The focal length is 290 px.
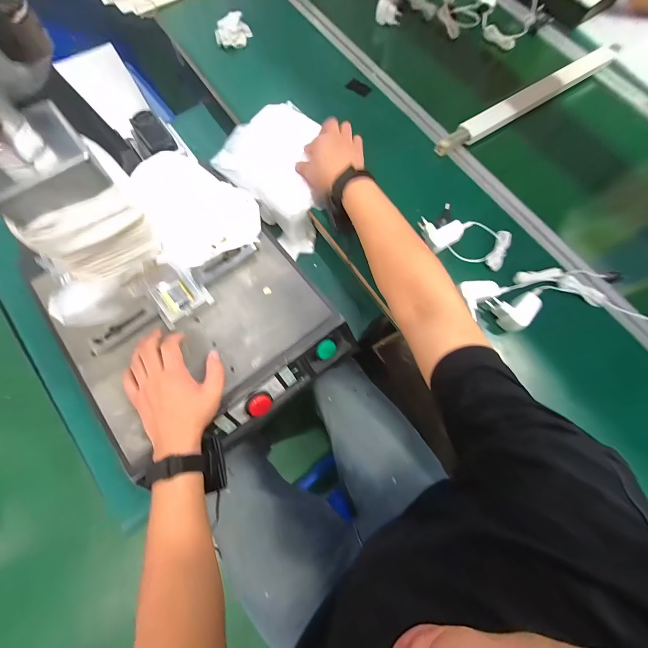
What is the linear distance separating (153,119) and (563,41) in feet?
3.072

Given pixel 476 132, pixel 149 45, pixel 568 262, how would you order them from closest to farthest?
pixel 568 262
pixel 476 132
pixel 149 45

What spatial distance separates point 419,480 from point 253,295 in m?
0.431

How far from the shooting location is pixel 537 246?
0.518 m

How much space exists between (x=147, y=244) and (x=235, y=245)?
199 mm

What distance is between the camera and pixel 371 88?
2.080 ft

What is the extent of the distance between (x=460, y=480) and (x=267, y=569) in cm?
42.7

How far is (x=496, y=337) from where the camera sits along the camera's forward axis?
0.471 meters

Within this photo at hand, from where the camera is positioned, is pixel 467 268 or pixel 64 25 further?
pixel 64 25

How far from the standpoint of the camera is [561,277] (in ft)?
1.573

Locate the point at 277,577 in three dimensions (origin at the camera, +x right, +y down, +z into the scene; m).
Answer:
(-0.078, 0.425, 0.491)

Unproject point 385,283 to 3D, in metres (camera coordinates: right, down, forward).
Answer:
(0.084, -0.055, 0.398)

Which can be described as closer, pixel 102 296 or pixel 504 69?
pixel 102 296

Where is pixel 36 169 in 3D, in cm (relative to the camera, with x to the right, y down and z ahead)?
(-20.9, -11.2, 21.3)

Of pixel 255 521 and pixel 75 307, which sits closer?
pixel 75 307

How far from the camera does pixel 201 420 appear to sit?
1.279 ft

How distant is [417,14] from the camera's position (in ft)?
2.465

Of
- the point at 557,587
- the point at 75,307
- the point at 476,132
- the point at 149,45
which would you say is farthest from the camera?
the point at 149,45

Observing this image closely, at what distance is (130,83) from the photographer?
0.875 m

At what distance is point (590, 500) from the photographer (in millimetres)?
186

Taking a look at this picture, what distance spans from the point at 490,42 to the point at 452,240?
62.2 cm

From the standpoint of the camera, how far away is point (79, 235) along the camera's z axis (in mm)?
247

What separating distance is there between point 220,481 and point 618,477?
1.361ft
